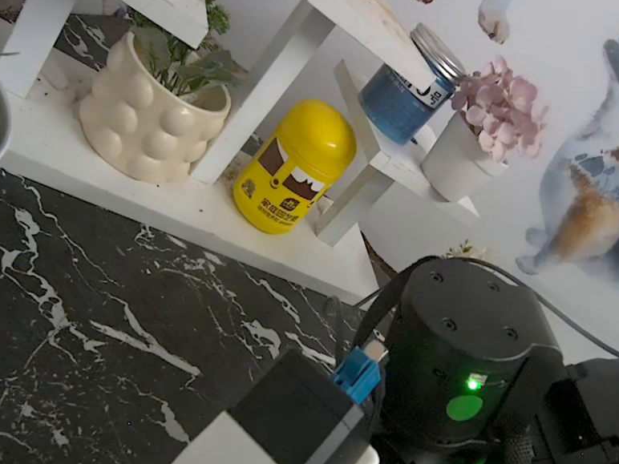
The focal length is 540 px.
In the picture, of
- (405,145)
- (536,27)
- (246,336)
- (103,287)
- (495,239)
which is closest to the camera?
(103,287)

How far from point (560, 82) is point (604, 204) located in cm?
15.3

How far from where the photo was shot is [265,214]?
527mm

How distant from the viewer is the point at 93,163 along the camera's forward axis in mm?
452

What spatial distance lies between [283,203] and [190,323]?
143mm

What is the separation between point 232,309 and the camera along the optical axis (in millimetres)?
468

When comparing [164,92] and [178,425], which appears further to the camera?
[164,92]

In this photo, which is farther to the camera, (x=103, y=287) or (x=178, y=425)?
(x=103, y=287)

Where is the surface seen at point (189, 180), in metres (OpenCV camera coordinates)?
(-0.106, -0.043, 0.516)

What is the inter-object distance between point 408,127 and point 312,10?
0.128 m

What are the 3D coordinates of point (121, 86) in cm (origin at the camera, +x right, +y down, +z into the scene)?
(-13.7, -10.2, 43.0)

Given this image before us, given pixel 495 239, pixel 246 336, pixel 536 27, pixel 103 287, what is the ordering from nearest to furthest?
pixel 103 287 < pixel 246 336 < pixel 536 27 < pixel 495 239

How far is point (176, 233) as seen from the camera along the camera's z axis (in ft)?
1.580

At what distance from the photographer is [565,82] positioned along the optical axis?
0.614m

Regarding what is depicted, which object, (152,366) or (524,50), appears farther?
(524,50)

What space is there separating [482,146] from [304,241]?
224 mm

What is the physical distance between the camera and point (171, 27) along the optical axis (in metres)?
0.364

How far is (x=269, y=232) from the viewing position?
542 mm

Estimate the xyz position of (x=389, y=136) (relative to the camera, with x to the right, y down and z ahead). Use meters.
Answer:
(0.076, -0.082, 0.495)

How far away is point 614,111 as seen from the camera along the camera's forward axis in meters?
0.601

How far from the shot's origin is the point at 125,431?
339 mm

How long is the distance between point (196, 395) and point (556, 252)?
49.9 cm

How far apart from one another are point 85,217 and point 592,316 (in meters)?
0.610
